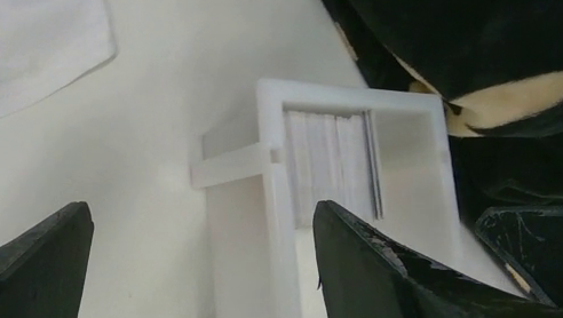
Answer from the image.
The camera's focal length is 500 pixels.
Operator: More than 0.1 meters between the camera and the surface at (435, 130)?
Robot: Yep
Operator: How far away does the surface at (184, 235) sit from the point where this was shot? In metres, please.
Robot: About 0.267 meters from the camera.
Operator: Let me check the distance from the surface at (317, 50) to the surface at (442, 277). In metres, please.
Robot: The distance is about 0.271 meters.
Operator: How far would I have to move to get from the surface at (184, 235) to the surface at (435, 130) in a straight line? In metres, please.
Robot: Around 0.147 meters, point to point.
Operator: What is the depth value of the surface at (317, 50)? In metres, please.
Robot: It's roughly 0.346 meters from the lens.
Operator: What's the distance to the surface at (403, 54) from the camera position? In metres, please.
Robot: The camera is 0.332 meters from the surface at (403, 54).
